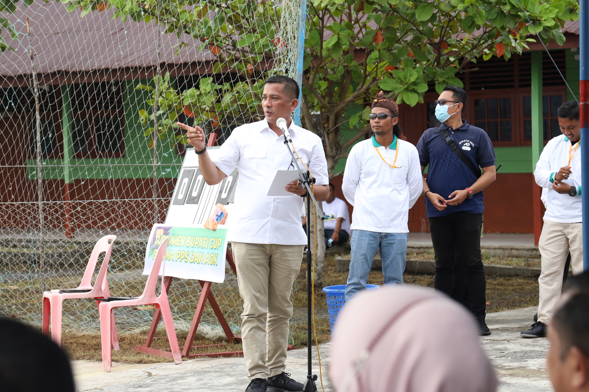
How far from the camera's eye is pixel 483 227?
13.1 m

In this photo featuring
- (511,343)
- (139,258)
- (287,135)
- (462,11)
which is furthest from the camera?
(139,258)

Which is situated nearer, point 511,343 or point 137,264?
point 511,343

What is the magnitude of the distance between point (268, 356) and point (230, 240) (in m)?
0.72

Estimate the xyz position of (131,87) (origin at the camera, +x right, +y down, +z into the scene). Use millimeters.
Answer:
(-2608, -1740, 13362)

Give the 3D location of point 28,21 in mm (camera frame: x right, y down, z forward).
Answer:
(-2458, -1615, 7708)

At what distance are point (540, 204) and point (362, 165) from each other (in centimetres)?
548

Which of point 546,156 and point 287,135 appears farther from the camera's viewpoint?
point 546,156

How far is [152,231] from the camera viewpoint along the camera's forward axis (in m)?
6.50

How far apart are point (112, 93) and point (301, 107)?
562cm

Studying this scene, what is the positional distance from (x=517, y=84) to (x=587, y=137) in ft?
31.0

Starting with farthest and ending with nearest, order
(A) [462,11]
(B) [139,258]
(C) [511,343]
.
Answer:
(B) [139,258]
(A) [462,11]
(C) [511,343]

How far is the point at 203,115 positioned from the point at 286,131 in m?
3.37

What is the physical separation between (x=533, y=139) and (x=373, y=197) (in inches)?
248

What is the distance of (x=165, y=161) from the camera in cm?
1286

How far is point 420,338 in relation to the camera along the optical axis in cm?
121

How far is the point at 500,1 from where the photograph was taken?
7552mm

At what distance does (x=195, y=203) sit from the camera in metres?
6.35

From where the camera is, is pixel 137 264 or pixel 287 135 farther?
pixel 137 264

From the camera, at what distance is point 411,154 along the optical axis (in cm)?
619

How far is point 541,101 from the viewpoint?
1188cm

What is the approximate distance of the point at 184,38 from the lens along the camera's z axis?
9.85m

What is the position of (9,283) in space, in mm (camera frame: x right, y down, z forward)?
(-3439, 1059, 10049)
